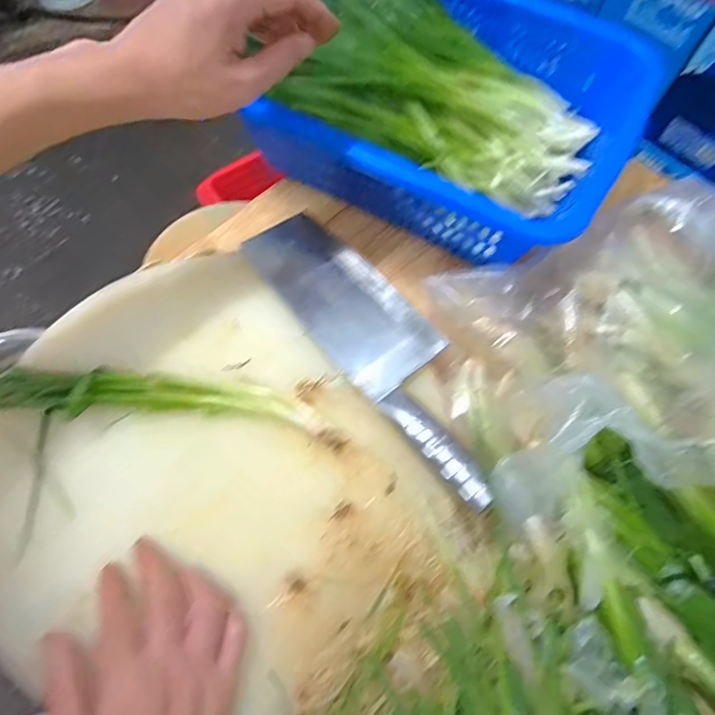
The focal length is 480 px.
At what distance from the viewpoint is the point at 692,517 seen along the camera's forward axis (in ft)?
1.17

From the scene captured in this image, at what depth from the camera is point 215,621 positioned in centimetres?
30.5

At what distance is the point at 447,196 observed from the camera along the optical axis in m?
0.41

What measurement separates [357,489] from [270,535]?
0.07 metres

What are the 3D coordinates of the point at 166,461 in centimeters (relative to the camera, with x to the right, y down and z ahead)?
(-14.7, 8.0, 36.7)

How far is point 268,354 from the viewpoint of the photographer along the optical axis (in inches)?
16.28

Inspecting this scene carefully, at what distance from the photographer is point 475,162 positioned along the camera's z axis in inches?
17.70

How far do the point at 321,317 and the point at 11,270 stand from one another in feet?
4.35

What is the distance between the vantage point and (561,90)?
538 mm

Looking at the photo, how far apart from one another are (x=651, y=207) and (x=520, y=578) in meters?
0.37

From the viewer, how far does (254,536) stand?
35.0cm

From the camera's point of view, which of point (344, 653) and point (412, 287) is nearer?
point (344, 653)

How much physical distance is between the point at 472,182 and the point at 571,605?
0.36 meters

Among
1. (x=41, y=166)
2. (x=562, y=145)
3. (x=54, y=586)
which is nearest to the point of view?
(x=54, y=586)

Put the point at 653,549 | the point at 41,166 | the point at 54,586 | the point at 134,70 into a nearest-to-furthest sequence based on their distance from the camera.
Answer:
1. the point at 134,70
2. the point at 54,586
3. the point at 653,549
4. the point at 41,166

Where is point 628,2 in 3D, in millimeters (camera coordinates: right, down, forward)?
(572, -751, 1010)

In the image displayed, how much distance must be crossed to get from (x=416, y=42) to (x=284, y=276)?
27.4 cm

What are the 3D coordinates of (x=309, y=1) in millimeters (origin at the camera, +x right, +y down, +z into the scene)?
(-32, -238, 319)

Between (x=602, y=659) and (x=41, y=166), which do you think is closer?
(x=602, y=659)

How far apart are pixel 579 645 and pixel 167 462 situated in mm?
307

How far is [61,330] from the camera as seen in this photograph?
40.8 cm

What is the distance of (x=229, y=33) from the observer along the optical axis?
0.30m

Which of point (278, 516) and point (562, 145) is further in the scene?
point (562, 145)
